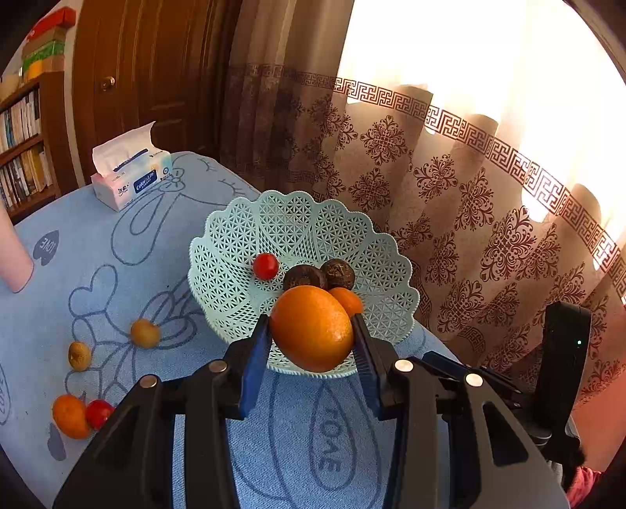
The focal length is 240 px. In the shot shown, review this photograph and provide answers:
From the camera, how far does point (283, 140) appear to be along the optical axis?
0.853m

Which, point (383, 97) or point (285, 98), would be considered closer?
point (383, 97)

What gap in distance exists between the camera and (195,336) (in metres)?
0.191

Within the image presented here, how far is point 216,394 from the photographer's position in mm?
62

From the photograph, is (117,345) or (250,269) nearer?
(117,345)

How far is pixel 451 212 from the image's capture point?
1.581 ft

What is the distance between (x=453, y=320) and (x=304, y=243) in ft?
1.145

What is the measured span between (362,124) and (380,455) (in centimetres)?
63.8

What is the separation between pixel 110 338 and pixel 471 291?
1.726 ft

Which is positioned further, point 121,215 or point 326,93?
point 326,93

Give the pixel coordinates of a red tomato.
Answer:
(99, 413)

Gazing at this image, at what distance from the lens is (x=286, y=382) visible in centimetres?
18.2

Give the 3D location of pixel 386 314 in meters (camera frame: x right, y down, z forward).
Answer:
(0.073, 0.055, 0.221)

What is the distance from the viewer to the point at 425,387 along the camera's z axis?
6.1 centimetres

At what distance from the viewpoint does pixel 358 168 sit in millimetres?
624

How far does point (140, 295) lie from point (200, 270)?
0.087 metres

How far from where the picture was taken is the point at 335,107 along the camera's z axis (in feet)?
1.981

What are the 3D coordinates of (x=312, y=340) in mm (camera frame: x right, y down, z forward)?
(1, 34, 97)
